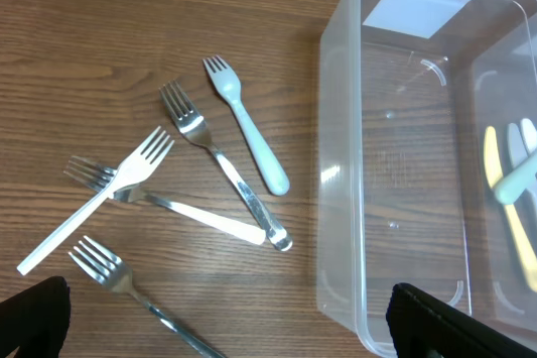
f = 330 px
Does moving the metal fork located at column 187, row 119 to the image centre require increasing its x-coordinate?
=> yes
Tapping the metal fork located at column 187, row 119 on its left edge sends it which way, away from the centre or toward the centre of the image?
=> toward the centre
